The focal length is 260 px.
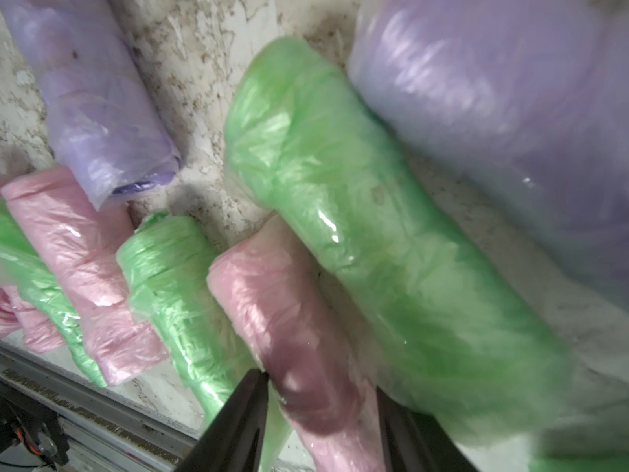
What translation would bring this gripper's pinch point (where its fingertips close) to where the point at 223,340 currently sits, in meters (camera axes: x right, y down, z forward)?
(-0.040, -0.009, 0.017)

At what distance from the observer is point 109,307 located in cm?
12.9

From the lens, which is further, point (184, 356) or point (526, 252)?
point (184, 356)

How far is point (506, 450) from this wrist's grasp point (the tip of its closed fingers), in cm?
8.1

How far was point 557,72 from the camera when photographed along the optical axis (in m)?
0.044

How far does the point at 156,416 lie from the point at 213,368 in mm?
204

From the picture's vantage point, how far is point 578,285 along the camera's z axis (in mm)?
79

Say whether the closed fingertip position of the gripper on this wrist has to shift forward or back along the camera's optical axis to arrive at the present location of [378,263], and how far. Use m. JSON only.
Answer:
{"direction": "back", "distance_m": 0.029}

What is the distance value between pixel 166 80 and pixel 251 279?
90 mm

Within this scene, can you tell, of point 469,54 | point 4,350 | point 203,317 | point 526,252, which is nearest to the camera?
point 469,54

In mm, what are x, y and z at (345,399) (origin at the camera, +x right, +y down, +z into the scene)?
(10, 50, 88)

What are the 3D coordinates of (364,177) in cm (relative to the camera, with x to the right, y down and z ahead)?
(1.2, -1.3, 6.3)

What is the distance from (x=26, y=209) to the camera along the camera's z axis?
0.115 meters

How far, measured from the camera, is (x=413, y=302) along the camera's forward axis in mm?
65

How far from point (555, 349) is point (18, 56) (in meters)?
0.259

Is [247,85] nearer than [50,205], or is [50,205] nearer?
[247,85]

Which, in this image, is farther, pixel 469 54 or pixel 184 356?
pixel 184 356

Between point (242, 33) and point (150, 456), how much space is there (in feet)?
1.003

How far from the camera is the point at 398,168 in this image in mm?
65

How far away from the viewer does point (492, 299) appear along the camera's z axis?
0.064 m

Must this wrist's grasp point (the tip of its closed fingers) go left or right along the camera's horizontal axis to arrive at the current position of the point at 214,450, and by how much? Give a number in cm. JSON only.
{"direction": "left", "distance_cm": 2.5}

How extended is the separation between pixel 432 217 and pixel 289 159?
3.8 cm

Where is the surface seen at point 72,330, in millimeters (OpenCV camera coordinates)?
(-135, 49, 148)

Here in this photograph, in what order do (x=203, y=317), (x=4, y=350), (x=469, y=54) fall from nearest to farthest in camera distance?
(x=469, y=54) → (x=203, y=317) → (x=4, y=350)

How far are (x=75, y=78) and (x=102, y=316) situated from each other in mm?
97

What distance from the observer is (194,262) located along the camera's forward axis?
0.111 meters

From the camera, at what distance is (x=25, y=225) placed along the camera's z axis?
0.391 ft
